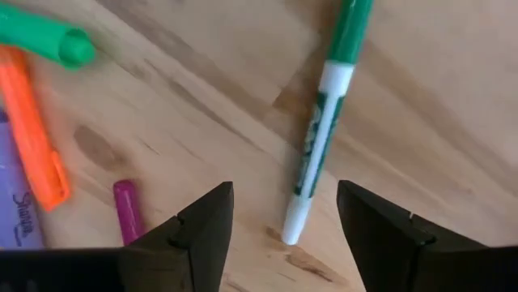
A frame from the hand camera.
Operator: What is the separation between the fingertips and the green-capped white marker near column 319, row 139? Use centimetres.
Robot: 2.5
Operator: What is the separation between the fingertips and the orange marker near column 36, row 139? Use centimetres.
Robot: 12.8
